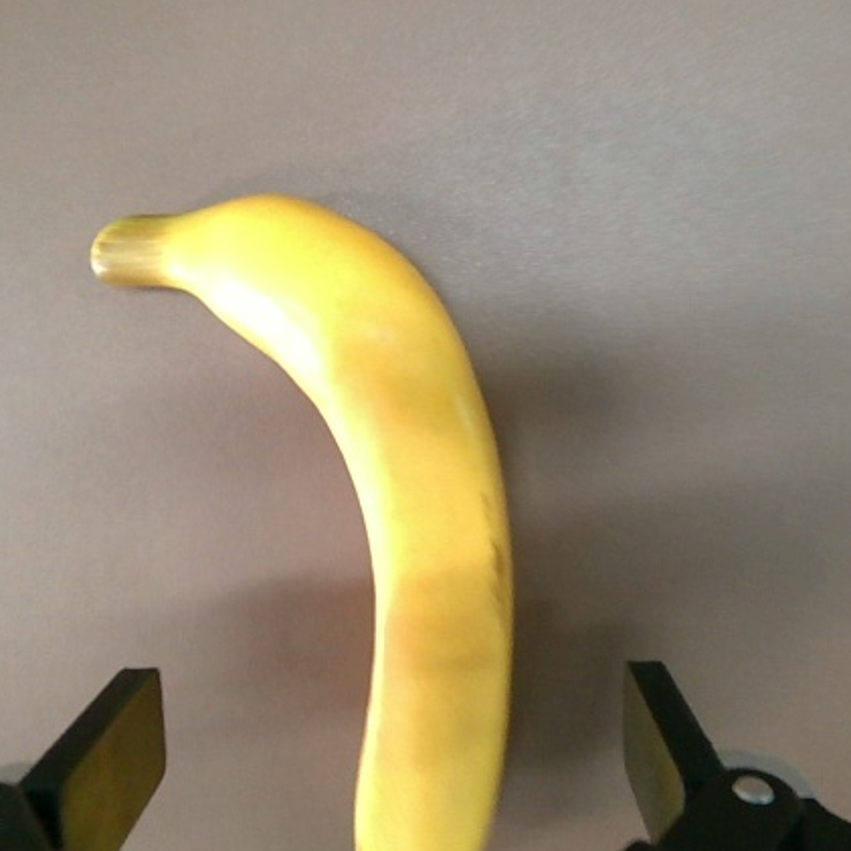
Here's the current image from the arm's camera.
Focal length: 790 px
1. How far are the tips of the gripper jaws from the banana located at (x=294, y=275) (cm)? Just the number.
9.2
